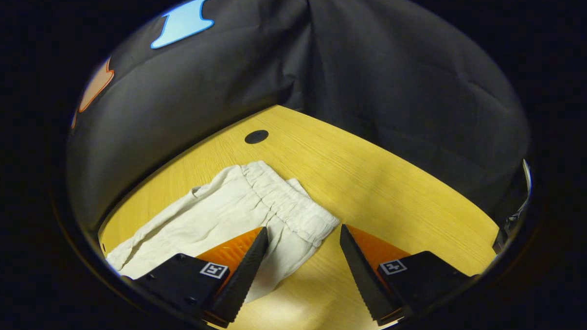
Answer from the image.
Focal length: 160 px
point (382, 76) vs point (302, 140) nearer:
point (302, 140)
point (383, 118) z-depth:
430mm
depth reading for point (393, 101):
380mm
